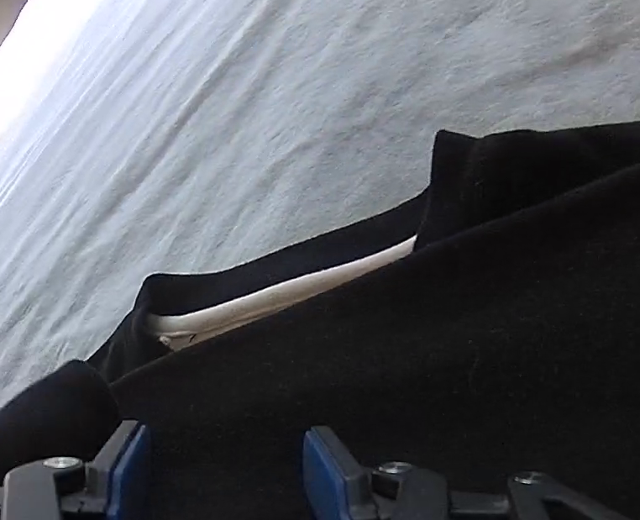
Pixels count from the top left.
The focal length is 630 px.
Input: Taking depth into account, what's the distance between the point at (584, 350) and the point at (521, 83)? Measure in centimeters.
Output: 12.0cm.
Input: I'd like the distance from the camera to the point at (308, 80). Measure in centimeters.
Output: 32.1cm.
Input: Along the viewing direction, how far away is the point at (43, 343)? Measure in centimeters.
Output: 35.4cm.
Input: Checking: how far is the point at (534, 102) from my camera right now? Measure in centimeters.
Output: 21.5cm.
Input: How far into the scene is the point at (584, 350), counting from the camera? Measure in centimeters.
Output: 14.4cm.
